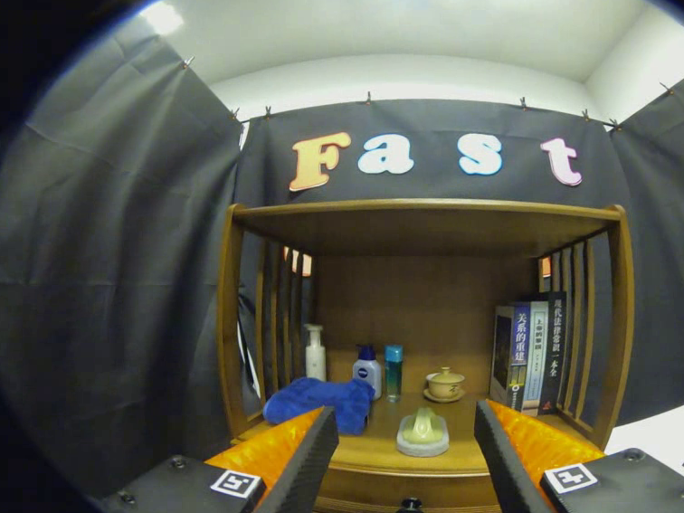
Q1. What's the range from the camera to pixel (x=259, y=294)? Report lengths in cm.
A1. Depth: 51.6 centimetres.

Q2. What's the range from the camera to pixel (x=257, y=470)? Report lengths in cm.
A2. Depth: 7.5 centimetres.

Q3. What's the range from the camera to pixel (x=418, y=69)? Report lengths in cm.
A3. Depth: 134.9 centimetres.

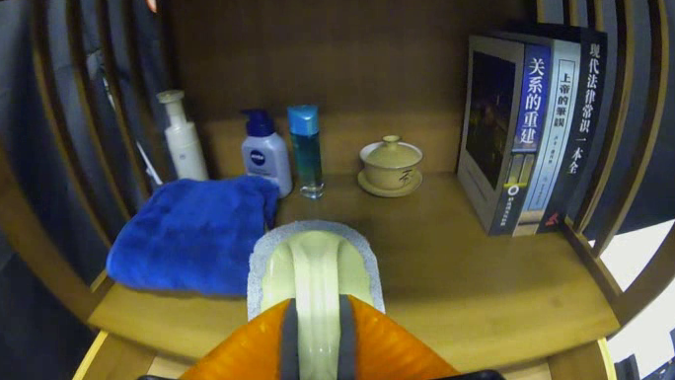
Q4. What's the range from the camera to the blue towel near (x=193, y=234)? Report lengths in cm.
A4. Depth: 30.2 centimetres.

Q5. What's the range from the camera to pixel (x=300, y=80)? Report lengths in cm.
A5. Depth: 44.2 centimetres.

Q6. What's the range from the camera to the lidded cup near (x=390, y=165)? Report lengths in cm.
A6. Depth: 41.0 centimetres.

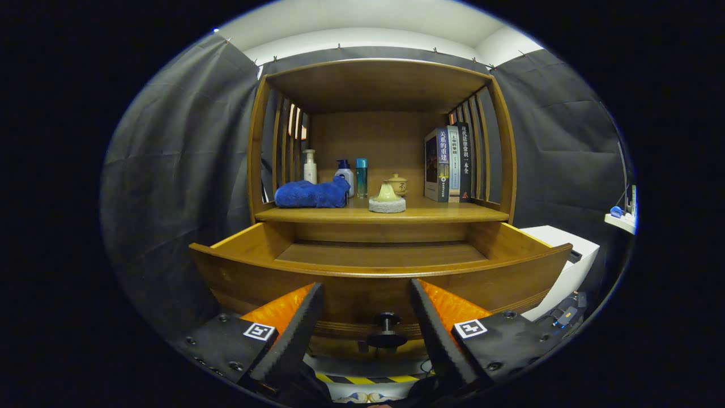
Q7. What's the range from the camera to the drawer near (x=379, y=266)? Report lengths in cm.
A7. Depth: 38.0 centimetres.

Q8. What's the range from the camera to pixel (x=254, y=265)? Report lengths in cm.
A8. Depth: 16.2 centimetres.

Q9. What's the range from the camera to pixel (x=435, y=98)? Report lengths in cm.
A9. Depth: 45.5 centimetres.

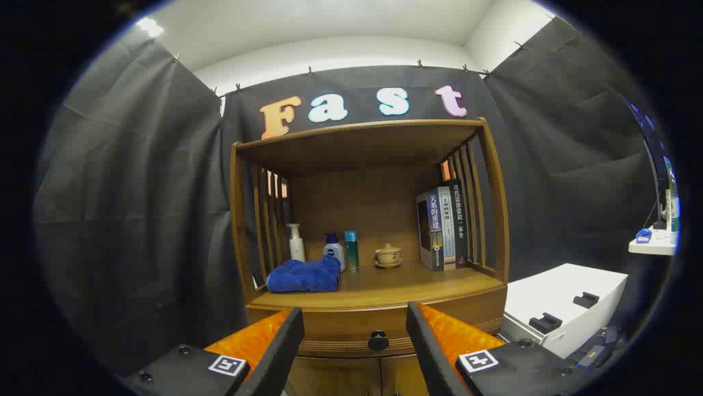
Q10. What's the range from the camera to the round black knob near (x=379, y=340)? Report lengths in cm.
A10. Depth: 31.1 centimetres.

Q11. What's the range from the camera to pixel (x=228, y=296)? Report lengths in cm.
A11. Depth: 100.5 centimetres.

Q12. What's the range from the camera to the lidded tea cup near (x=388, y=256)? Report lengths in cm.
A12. Depth: 65.9 centimetres.

